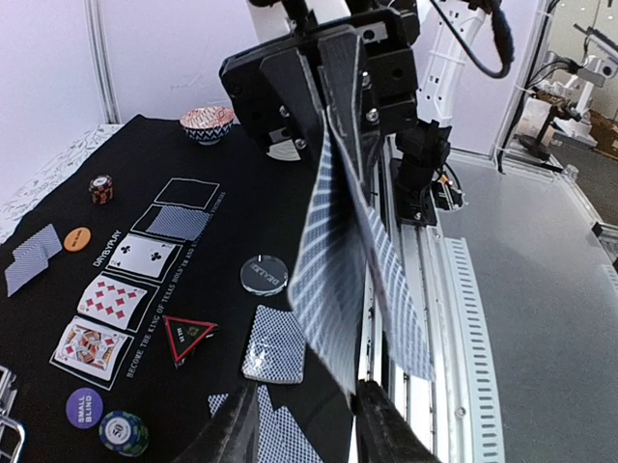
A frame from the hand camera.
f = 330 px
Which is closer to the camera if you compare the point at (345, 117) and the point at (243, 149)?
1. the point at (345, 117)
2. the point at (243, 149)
1

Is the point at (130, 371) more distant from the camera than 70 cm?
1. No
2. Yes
1

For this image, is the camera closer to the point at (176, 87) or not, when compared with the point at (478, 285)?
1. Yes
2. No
2

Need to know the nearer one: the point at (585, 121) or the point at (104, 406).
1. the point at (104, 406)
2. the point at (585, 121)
1

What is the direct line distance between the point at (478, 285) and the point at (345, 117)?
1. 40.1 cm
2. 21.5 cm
1

